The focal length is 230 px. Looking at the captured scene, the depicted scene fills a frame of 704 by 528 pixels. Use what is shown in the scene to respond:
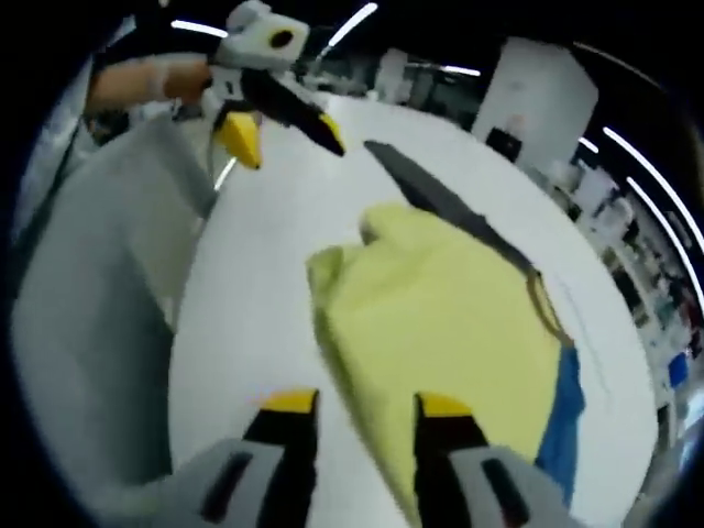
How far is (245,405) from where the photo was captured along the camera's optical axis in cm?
13.2

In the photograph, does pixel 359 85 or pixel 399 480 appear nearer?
pixel 399 480

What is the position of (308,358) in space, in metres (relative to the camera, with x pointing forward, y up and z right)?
(0.166, -0.057, -0.041)

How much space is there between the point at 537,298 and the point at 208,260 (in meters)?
0.416

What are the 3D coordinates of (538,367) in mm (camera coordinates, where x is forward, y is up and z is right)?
(192, -95, 199)

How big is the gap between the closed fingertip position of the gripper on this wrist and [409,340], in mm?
59

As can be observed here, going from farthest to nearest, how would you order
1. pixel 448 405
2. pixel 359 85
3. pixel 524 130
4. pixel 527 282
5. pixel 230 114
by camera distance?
1. pixel 359 85
2. pixel 524 130
3. pixel 527 282
4. pixel 230 114
5. pixel 448 405

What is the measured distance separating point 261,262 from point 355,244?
103mm

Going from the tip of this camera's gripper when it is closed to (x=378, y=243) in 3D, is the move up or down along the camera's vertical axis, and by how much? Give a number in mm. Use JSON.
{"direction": "up", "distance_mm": 91}

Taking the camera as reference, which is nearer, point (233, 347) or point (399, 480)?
point (399, 480)

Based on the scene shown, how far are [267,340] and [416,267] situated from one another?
0.490ft

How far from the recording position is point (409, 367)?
165mm

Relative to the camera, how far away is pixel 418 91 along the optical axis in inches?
145.91

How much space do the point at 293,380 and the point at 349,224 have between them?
0.618ft

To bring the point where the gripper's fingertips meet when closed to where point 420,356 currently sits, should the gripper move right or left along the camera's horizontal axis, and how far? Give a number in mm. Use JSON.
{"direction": "right", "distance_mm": 35}

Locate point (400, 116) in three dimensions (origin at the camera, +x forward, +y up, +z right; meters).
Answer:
(0.950, 0.861, 0.200)

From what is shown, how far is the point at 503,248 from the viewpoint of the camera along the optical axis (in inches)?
12.28

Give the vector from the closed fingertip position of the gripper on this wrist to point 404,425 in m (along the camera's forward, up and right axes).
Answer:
(0.011, -0.044, 0.018)

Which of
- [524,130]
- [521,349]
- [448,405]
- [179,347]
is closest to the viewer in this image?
[448,405]

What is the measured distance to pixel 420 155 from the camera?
0.524 metres

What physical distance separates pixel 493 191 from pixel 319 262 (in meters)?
0.522

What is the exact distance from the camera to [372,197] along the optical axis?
32.6 cm

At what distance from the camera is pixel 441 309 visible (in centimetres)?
20.9

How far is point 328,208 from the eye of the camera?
0.941 ft

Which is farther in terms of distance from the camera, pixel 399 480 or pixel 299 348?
pixel 299 348

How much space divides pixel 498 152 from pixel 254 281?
9.057ft

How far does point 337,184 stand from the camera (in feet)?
1.091
